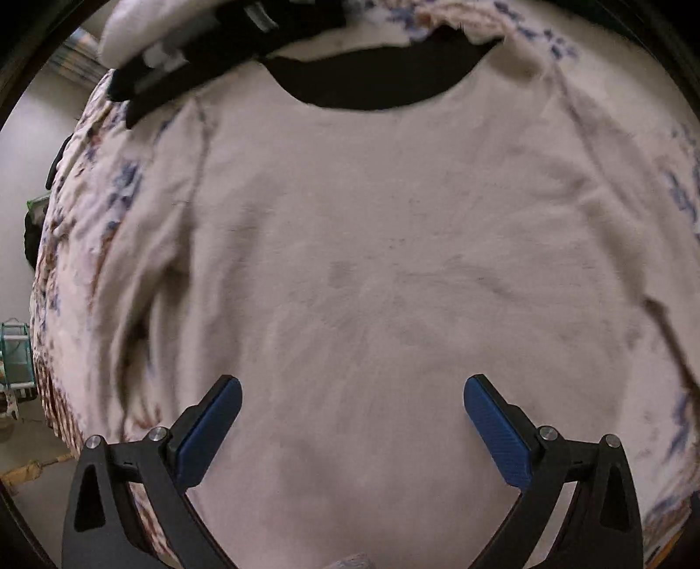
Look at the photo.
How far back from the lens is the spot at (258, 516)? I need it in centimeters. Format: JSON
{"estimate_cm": 12.3}
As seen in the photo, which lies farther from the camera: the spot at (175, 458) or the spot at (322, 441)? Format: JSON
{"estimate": "spot at (322, 441)"}
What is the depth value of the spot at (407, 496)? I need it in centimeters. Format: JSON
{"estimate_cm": 11.0}
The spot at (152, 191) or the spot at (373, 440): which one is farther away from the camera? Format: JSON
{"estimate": "spot at (152, 191)"}
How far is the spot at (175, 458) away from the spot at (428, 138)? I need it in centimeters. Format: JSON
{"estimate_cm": 19.1}
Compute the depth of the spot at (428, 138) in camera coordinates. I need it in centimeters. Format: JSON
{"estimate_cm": 13.7}
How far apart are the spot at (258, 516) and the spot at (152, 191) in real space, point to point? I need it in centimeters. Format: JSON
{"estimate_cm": 24.5}
